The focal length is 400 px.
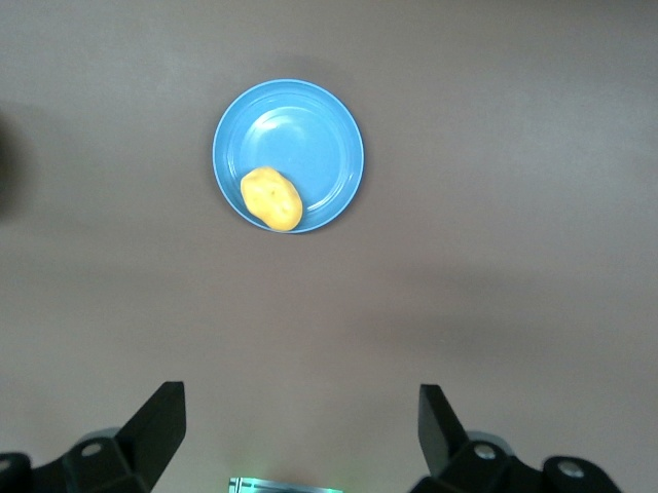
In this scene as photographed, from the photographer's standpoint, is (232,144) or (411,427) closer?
(232,144)

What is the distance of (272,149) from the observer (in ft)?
1.767

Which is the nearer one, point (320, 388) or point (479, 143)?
point (479, 143)

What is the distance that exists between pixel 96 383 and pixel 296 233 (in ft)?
1.312

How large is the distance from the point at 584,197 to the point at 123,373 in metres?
0.738

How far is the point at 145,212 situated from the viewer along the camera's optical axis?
56.0cm

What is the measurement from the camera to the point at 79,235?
1.856ft

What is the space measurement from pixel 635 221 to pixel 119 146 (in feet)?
2.426

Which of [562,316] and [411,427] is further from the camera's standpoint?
[411,427]

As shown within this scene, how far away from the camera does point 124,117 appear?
531 mm

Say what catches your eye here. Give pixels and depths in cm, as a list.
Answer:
- potato (271, 198): 50.6 cm
- plate (308, 127): 53.2 cm

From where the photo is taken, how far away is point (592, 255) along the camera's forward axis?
22.99 inches

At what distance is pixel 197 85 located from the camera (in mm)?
523

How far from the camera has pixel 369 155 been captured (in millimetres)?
547

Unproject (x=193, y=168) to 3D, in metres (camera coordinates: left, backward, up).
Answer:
(0.190, -0.547, 0.109)

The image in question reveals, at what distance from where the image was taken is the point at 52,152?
0.539 metres

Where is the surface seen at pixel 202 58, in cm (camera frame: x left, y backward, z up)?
(16.9, -51.6, 24.8)

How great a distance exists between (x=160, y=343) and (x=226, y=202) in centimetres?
24.3
